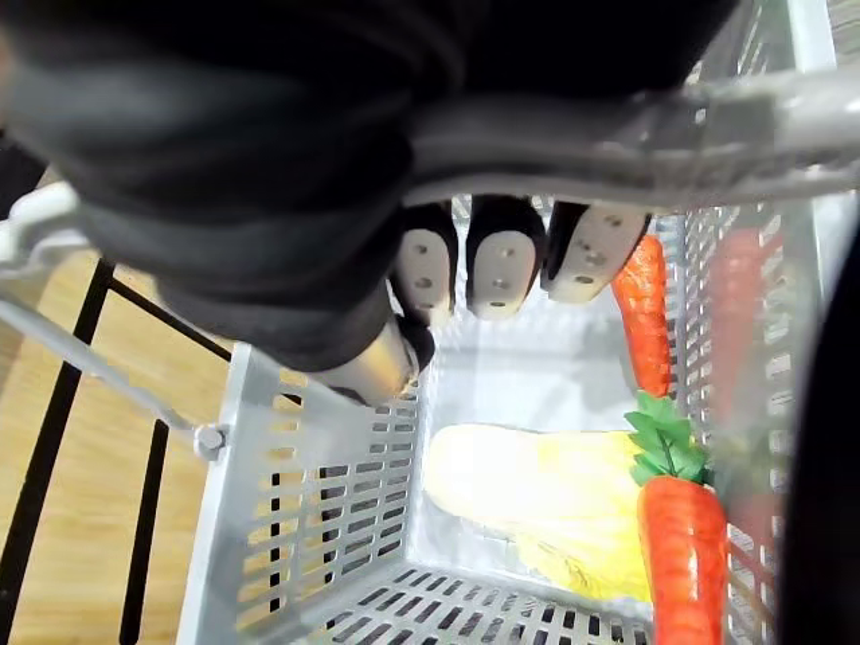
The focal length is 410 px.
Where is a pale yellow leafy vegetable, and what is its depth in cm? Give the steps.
Pixel: (512, 469)
Edges: (535, 568), (541, 434)
Span in the image = √((541 − 535)² + (568 − 434)²) = 134 px
True span ≈ 8.6 cm
Depth = focal length × true span ÷ span in the image = 410 × 8.6 ÷ 134 = 26.3 cm
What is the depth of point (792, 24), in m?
0.123
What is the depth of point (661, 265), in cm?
25.1
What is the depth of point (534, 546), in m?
0.267
